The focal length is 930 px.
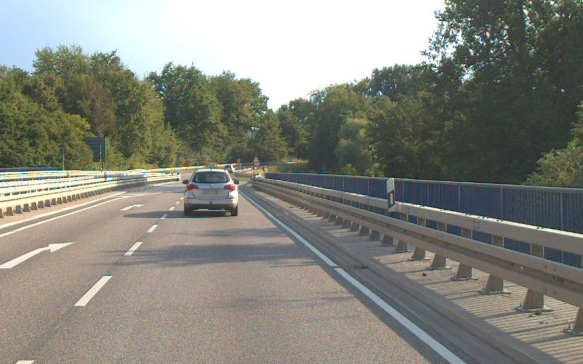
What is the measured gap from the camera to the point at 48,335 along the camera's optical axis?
836 centimetres

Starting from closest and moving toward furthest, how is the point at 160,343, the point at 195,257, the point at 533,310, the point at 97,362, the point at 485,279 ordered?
1. the point at 97,362
2. the point at 160,343
3. the point at 533,310
4. the point at 485,279
5. the point at 195,257

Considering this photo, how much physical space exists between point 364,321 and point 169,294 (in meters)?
2.65

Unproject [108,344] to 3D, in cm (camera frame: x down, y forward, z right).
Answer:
(134, 800, -157)

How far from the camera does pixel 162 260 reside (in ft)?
48.5

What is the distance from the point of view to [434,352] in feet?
26.6

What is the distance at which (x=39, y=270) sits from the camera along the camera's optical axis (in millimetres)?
13258

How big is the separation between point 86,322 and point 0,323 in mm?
879

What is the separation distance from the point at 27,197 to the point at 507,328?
24289 millimetres

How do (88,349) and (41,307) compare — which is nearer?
(88,349)

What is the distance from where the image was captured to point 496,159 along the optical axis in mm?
80992

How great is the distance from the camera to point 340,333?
8759 millimetres

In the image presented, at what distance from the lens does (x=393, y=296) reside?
11334 millimetres

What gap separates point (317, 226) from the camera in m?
22.3

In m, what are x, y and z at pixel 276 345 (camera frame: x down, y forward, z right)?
(1.34, 8.10, -0.13)

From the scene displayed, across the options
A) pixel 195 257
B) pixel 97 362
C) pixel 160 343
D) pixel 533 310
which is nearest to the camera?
pixel 97 362

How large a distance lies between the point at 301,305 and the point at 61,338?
300cm

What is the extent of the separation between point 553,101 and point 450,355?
248ft

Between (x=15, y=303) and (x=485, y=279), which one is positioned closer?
(x=15, y=303)

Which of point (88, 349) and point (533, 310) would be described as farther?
point (533, 310)

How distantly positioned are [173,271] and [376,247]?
14.4ft

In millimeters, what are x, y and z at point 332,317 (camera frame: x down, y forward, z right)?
(1314, 9578, 417)

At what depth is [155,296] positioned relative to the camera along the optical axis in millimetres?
10844
